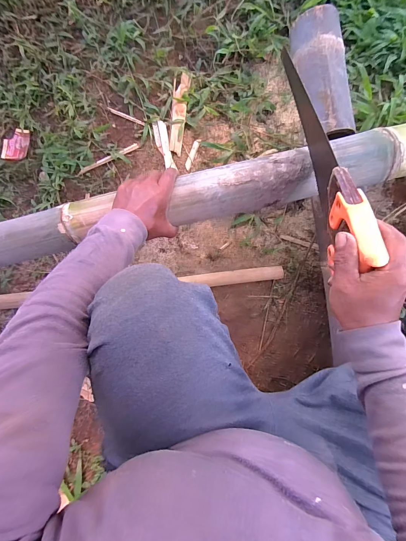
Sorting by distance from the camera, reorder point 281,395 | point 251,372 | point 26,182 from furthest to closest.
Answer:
point 26,182 → point 251,372 → point 281,395

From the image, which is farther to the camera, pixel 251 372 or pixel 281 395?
pixel 251 372

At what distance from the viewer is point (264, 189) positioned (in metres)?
0.463

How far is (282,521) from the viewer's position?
21.0 centimetres

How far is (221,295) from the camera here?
0.679 m

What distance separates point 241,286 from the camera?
667mm

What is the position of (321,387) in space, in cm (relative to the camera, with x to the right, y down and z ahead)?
(19.1, 18.9, 45.5)

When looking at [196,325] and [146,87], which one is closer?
[196,325]

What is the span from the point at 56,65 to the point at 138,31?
0.799 ft

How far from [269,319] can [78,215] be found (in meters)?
0.468

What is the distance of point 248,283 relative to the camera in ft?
2.180

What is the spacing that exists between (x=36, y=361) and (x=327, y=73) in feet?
2.187

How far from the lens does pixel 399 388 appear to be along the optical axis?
0.925 ft

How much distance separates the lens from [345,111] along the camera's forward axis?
20.84 inches

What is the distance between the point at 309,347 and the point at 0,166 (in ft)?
3.013

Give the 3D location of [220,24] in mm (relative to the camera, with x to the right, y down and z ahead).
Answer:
(44, -623, 691)

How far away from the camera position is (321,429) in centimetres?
40.7

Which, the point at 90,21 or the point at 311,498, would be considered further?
the point at 90,21

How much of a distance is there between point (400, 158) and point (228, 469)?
1.633 feet

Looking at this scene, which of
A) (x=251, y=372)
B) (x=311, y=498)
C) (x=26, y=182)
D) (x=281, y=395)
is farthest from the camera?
(x=26, y=182)

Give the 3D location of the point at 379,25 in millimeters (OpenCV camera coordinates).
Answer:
(424, -588, 667)

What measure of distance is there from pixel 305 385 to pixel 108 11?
3.473ft

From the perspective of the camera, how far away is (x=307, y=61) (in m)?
0.547
